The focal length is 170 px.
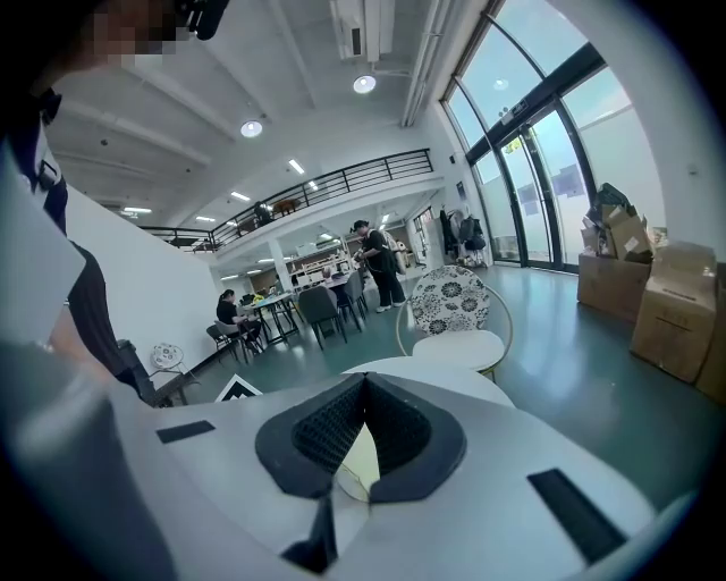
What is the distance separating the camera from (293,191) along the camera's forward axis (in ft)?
15.37

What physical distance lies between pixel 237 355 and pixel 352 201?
4.57 m

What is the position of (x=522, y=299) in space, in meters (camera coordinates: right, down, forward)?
(2.171, 0.126, 1.877)

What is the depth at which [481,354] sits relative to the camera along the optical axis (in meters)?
0.61

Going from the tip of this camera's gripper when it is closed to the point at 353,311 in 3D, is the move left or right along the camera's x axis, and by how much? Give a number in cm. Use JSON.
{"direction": "left", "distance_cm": 15.5}

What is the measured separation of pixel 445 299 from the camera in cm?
87.0

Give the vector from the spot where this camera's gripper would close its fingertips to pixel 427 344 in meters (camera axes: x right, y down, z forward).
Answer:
(0.316, 0.218, 0.698)

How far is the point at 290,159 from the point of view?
408.5 cm

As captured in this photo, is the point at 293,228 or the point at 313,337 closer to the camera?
the point at 313,337

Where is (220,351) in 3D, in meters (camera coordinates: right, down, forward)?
(-2.963, 1.263, 2.813)

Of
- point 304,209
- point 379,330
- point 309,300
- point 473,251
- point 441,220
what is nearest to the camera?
point 309,300

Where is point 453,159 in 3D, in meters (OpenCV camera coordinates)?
(2.205, -3.258, 3.401)

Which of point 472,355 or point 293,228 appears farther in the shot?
point 293,228

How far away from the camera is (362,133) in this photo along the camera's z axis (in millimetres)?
4065

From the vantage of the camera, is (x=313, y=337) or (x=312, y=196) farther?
(x=312, y=196)

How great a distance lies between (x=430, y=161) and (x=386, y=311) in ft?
15.86

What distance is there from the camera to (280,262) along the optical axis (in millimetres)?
4815

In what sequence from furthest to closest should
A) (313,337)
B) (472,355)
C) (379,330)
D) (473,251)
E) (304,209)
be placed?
(304,209), (473,251), (313,337), (379,330), (472,355)

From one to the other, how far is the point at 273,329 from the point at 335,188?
4.14 m

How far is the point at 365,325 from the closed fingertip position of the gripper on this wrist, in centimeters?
259.7

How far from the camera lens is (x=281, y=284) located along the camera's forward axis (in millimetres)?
4851

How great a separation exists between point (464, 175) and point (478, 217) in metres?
1.07

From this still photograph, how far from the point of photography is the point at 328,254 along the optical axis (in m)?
5.16

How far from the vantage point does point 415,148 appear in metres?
4.28

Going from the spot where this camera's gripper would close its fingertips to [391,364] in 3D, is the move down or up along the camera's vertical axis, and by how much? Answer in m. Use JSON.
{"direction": "down", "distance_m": 0.166}

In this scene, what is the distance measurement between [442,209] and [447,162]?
141.7 cm

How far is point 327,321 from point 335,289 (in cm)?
66.4
